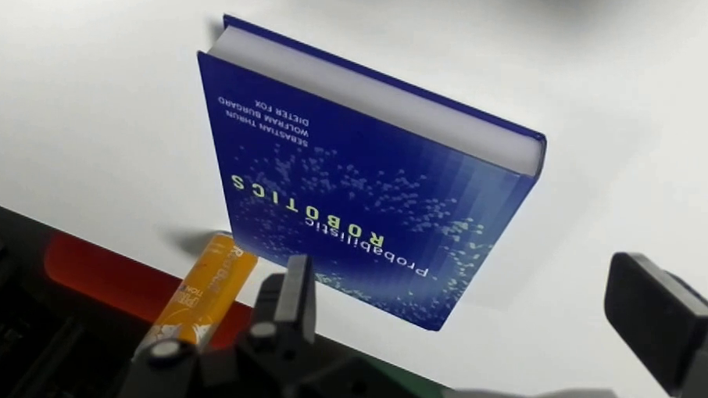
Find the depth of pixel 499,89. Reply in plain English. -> The distance between the lens and pixel 499,89 is 28.9 cm.
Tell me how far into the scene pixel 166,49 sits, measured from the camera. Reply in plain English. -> From the viewpoint of this photo, pixel 166,49 is 38.0 cm away.
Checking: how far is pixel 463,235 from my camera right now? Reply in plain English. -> The range from the camera to pixel 463,235 is 34.1 cm.
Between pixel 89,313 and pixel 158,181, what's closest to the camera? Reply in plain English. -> Of pixel 89,313 and pixel 158,181, nearest the camera position is pixel 158,181.
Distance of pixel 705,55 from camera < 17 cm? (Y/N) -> N
